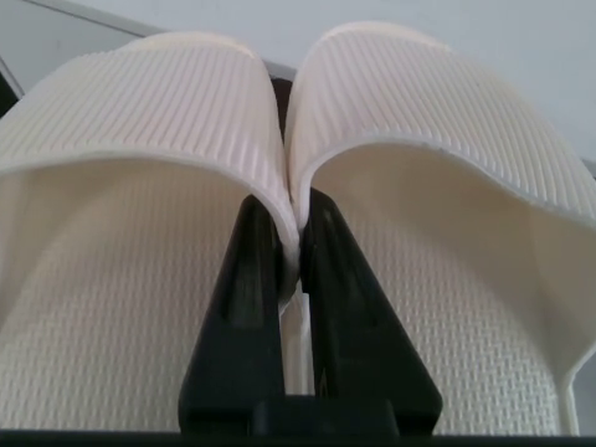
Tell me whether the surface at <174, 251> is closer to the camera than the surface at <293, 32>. Yes
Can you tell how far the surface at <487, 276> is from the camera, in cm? 17.4
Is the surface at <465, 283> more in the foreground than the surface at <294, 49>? Yes
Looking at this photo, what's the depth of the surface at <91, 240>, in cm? 16.2
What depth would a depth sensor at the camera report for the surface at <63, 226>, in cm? 16.1
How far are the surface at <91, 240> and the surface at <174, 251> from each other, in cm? 3.5
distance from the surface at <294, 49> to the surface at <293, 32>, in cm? 2.1
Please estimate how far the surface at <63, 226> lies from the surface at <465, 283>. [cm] 16.7
